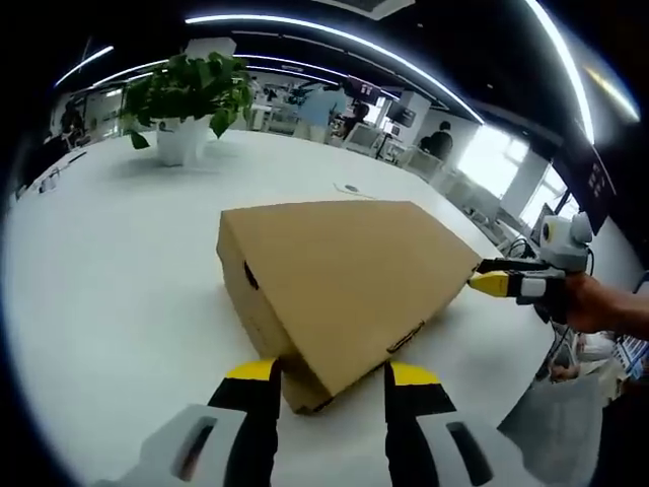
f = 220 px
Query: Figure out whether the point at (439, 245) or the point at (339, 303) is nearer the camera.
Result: The point at (339, 303).
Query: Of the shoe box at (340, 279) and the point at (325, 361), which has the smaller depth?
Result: The point at (325, 361).
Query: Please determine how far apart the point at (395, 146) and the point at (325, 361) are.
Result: Approximately 3927 millimetres.
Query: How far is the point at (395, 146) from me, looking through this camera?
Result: Approximately 3228 millimetres.
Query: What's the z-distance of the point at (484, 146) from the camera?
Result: Approximately 3360 millimetres.
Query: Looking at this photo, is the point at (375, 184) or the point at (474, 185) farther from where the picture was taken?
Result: The point at (474, 185).
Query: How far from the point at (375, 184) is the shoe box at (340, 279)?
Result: Approximately 613 millimetres.
